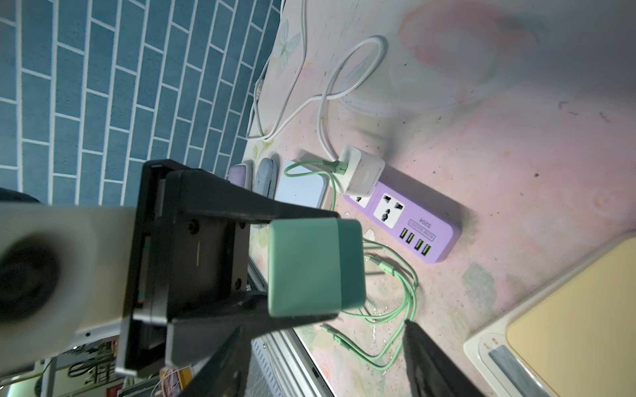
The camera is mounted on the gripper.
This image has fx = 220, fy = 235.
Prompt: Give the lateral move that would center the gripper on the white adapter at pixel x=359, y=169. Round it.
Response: 2 inches to the right

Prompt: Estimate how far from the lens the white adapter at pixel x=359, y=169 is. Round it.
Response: 11 inches

